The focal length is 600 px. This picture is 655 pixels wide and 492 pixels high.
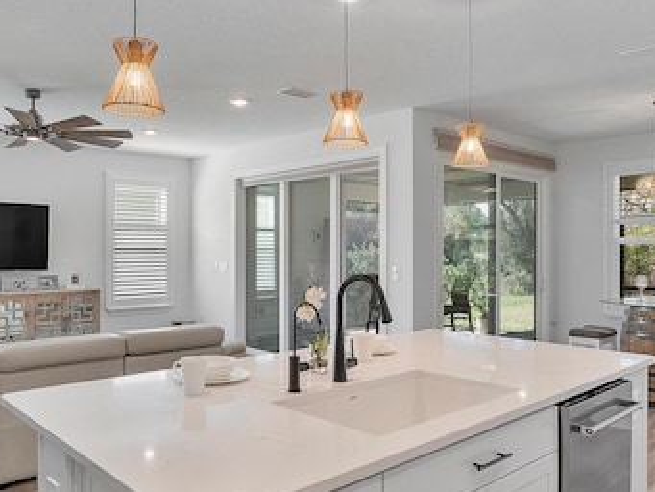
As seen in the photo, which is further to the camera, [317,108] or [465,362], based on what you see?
[317,108]

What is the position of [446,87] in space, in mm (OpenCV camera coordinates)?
(868, -1177, 4600)

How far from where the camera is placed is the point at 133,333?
3.62 m

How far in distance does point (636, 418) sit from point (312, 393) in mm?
1445

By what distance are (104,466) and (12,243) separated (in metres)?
5.67

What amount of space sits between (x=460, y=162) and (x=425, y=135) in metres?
2.29

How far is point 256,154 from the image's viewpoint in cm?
673

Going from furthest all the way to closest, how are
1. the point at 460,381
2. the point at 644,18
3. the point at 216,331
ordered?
the point at 216,331
the point at 644,18
the point at 460,381

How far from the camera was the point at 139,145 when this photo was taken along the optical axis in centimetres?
669

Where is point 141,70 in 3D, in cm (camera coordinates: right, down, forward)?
(-61, -57, 190)

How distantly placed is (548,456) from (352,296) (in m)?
4.11

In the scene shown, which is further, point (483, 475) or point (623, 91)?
point (623, 91)

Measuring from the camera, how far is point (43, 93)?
446 centimetres

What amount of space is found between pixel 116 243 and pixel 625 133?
227 inches

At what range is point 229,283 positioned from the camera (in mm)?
7051

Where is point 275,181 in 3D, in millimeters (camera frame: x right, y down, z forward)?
(-602, -712, 6673)

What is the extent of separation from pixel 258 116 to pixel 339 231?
142 cm

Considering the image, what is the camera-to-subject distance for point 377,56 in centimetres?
384

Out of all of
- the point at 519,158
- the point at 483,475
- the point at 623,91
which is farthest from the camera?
the point at 519,158

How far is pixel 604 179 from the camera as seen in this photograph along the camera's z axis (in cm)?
678

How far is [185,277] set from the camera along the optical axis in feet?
25.2

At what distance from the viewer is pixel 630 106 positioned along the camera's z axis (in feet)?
17.7

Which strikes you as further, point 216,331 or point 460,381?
point 216,331
